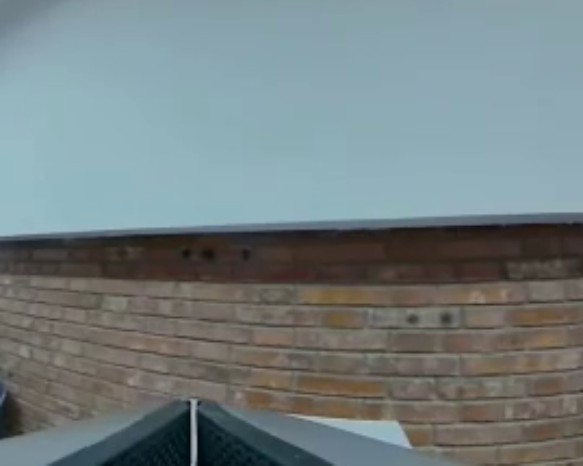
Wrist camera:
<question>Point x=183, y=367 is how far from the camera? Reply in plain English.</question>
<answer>The camera is separated from point x=183, y=367 by 91.0 centimetres.</answer>
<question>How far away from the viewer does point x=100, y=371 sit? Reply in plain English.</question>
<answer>The camera is separated from point x=100, y=371 by 93.8 centimetres.</answer>
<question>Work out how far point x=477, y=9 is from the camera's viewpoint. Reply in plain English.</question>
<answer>The estimated depth of point x=477, y=9 from the camera is 89.1 centimetres.</answer>
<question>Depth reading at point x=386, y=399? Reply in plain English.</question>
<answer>The range from the camera to point x=386, y=399 is 82.4 centimetres.</answer>
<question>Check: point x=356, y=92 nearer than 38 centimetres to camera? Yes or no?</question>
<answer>No.</answer>
